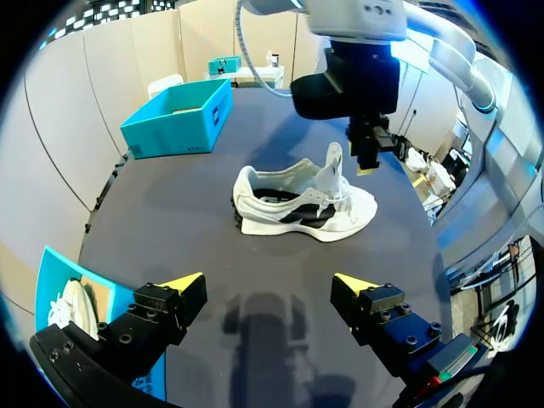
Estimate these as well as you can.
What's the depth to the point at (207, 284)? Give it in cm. Close to 27.8 centimetres.
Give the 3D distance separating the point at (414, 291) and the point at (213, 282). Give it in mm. They're about 411 millimetres apart.
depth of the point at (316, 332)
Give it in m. About 0.235 metres from the camera.
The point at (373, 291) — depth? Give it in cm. Its depth is about 6.6 centimetres.
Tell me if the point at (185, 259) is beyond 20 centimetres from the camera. yes
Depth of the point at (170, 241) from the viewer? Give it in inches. Roughly 12.6 inches.
